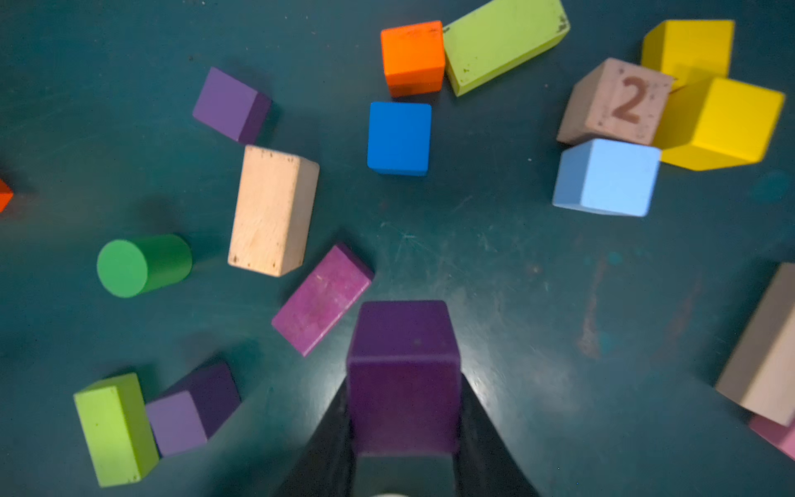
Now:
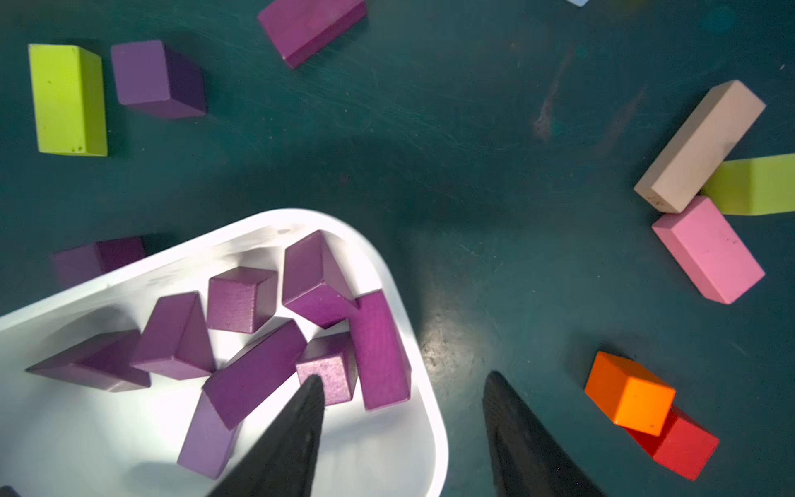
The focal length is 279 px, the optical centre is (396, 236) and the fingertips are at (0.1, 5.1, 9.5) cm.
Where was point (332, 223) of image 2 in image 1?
out of view
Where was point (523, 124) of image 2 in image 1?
[568, 346]
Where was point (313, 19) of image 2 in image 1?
[324, 314]
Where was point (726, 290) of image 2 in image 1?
out of view
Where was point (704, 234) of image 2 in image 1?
out of view
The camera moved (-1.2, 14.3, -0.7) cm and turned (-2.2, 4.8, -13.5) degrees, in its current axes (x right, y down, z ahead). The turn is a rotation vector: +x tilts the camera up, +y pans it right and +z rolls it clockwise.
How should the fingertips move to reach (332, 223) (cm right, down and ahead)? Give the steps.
In image 1: out of view, so can't triangulate
Depth: about 12.3 cm
Right of the camera = (x - centre x) * depth / focal length = (332 - 396) * 12.3 / 279 = -2.8 cm
Down from the camera = (y - centre y) * depth / focal length = (223 - 236) * 12.3 / 279 = -0.6 cm
Offset = (right, down, depth) - fingertips = (-2.8, -0.6, 12.3) - (0.1, 5.1, 9.5) = (-2.9, -5.7, 2.8) cm
If I closed now, would that point be between the fingertips? no
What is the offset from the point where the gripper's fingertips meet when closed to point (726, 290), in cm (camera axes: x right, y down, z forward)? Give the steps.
In image 1: out of view, so can't triangulate
Depth: about 17.5 cm
Right of the camera: about 20.7 cm
Down from the camera: about 3.2 cm
Offset = (right, down, depth) - fingertips = (20.7, 3.2, 17.5) - (0.1, 5.1, 9.5) = (20.6, -1.9, 8.0) cm
If I closed now, would that point be between the fingertips? no
